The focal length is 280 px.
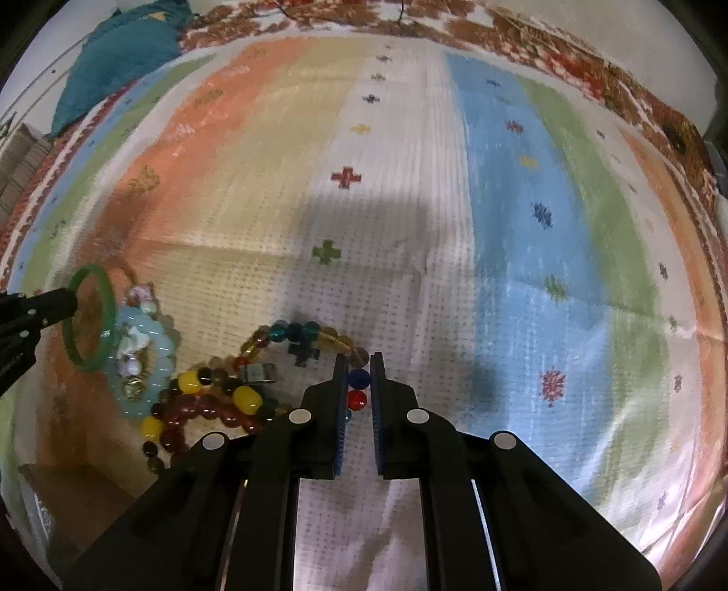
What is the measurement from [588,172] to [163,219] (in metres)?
0.393

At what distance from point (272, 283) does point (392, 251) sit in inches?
2.70

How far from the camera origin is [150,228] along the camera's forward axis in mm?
162

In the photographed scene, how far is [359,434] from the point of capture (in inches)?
4.70

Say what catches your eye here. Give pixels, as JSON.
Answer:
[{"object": "multicoloured bead bracelet", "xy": [295, 334]}]

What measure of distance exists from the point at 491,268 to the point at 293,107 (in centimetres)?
21.9

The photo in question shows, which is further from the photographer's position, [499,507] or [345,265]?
[345,265]

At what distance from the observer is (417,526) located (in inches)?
3.97

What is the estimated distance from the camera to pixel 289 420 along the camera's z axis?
7.1cm

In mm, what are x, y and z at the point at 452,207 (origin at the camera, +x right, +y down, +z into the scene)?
(56, -57, 166)

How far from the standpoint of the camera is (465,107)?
0.714 feet

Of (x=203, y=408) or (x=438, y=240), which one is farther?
(x=438, y=240)

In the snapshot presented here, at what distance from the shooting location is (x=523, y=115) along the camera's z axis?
8.87 inches

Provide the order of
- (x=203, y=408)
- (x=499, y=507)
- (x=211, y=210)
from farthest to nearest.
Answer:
(x=211, y=210) → (x=203, y=408) → (x=499, y=507)

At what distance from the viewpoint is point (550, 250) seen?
157 millimetres

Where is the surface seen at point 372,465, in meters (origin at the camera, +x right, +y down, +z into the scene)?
(0.004, 0.078, 0.114)

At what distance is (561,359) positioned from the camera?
132mm

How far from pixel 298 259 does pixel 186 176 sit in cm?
13.7
